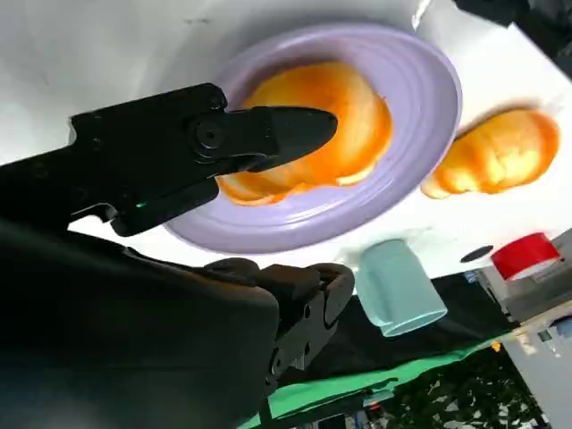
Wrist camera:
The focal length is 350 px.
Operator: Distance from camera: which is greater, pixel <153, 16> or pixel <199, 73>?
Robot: pixel <199, 73>
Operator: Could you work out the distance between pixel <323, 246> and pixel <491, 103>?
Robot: 20.4 cm
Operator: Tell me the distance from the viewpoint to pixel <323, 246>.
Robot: 38.1 cm
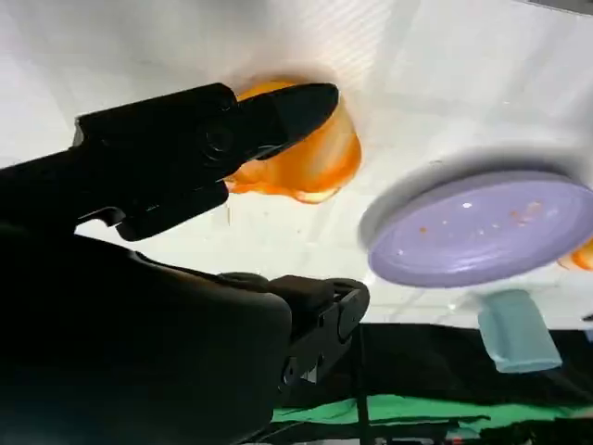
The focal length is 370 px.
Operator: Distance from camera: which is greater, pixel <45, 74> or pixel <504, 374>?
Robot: pixel <504, 374>
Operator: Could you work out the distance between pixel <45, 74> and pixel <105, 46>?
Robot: 4.2 cm
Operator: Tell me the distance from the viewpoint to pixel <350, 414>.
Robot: 80.6 cm
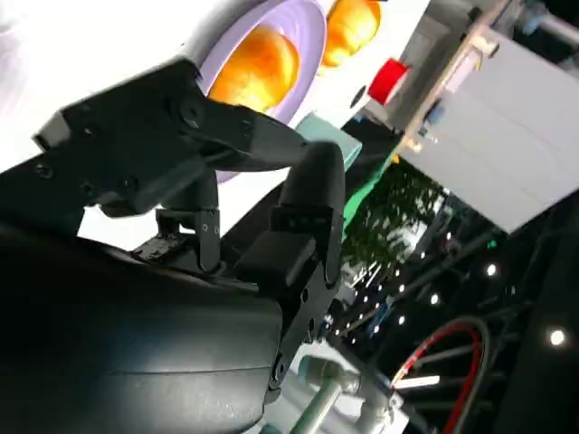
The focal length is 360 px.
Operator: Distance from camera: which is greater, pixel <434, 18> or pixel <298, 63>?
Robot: pixel <434, 18>
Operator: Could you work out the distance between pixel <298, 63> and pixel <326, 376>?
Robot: 138.2 cm
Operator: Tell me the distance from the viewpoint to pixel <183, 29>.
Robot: 23.3 cm
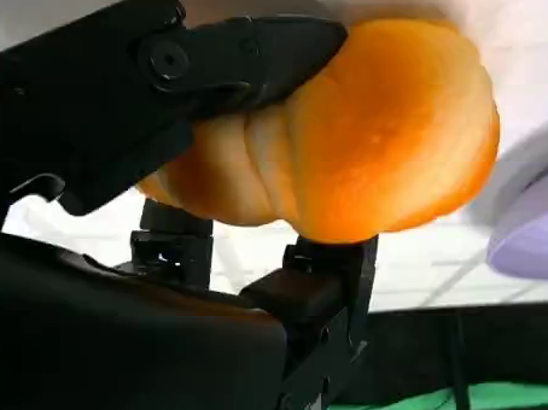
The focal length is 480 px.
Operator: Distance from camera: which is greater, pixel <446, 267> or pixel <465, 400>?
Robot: pixel <465, 400>
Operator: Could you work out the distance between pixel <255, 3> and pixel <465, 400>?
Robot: 71.9 cm
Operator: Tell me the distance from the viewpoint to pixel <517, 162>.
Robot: 19.2 cm
